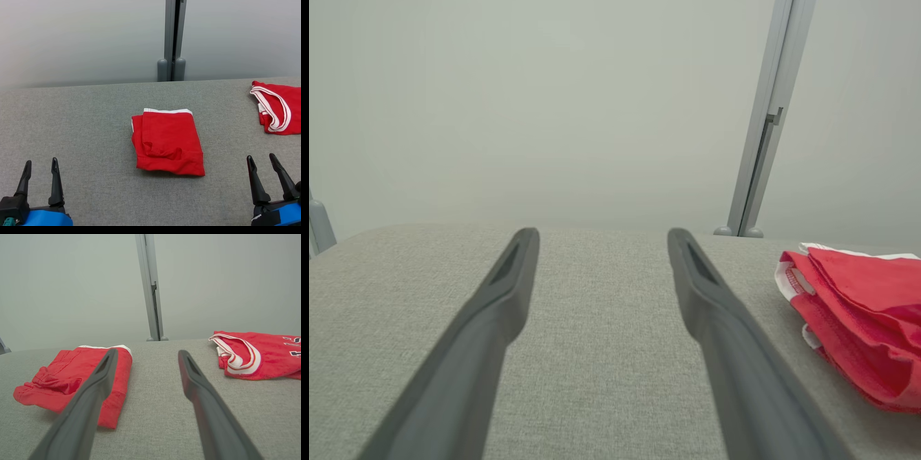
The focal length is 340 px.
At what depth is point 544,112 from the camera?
26.75 inches

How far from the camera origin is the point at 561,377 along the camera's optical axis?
0.245 m

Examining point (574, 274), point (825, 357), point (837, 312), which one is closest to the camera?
point (837, 312)

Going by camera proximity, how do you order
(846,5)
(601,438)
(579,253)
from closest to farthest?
(601,438) < (579,253) < (846,5)

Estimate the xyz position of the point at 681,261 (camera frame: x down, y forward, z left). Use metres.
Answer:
(0.008, 0.090, -0.017)

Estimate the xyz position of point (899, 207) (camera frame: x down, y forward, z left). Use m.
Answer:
(-0.050, 0.731, -0.630)

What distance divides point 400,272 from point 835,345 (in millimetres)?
407

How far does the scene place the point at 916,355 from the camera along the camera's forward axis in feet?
0.624

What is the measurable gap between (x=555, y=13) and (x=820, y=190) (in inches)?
25.62

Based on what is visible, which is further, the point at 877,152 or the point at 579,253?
the point at 877,152

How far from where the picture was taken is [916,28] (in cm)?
56.5

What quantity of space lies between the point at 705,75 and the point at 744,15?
0.118 metres

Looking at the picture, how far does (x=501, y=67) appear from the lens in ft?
2.107

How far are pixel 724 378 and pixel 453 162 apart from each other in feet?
2.624

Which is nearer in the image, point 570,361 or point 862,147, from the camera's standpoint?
point 570,361

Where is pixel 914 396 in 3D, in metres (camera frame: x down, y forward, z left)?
(0.088, 0.174, -0.157)

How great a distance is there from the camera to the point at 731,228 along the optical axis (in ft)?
2.545

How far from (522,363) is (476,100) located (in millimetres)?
598

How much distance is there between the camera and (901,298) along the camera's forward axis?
0.252 m

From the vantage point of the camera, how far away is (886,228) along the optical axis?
75.7cm

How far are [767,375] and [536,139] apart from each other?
0.710m

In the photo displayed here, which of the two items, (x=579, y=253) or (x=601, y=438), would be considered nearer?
(x=601, y=438)

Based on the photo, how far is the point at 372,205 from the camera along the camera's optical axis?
0.811 m
